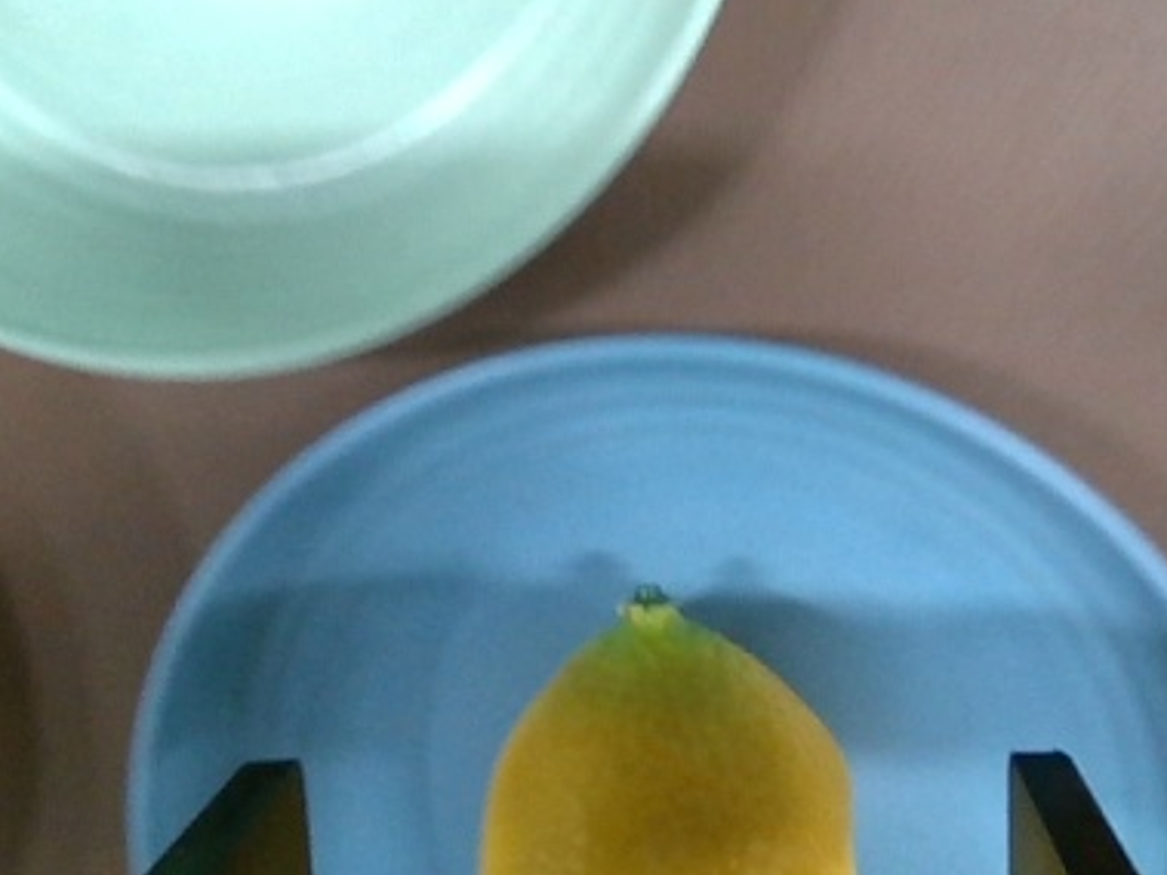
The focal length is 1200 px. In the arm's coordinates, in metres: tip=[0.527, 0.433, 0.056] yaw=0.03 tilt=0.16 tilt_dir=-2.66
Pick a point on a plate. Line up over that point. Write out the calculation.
Plate: pixel (962, 608)
Spot straight below the gripper: (667, 755)
Offset right in the image ~ 0.042 m
Offset up in the image ~ 0.007 m
Image right, in the arm's axes = (cos(yaw), sin(yaw)) = (cos(0.03), sin(0.03)) = (1.000, 0.030)
Image up, in the arm's axes = (-sin(yaw), cos(yaw)) = (-0.030, 1.000)
Move = offset right * image right + offset up * image up = 0.042 * (1.000, 0.030) + 0.007 * (-0.030, 1.000) = (0.042, 0.008) m
Target = tip + move = (0.527, 0.433) + (0.042, 0.008) = (0.569, 0.441) m
Distance to move = sqrt(0.042**2 + 0.008**2) = 0.043 m
Lined up to begin with (within 0.02 m)? 0.043 >= 0.02, so no
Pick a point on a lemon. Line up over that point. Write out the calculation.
Lemon: pixel (666, 854)
Spot straight below the gripper: (667, 755)
Offset right in the image ~ 0.002 m
Offset up in the image ~ -0.010 m
Image right, in the arm's axes = (cos(yaw), sin(yaw)) = (cos(0.03), sin(0.03)) = (1.000, 0.030)
Image up, in the arm's axes = (-sin(yaw), cos(yaw)) = (-0.030, 1.000)
Move = offset right * image right + offset up * image up = 0.002 * (1.000, 0.030) + (-0.010) * (-0.030, 1.000) = (0.002, -0.010) m
Target = tip + move = (0.527, 0.433) + (0.002, -0.010) = (0.529, 0.423) m
Distance to move = sqrt(0.002**2 + (-0.010)**2) = 0.010 m
Lined up to begin with (within 0.02 m)? 0.010 < 0.02, so yes
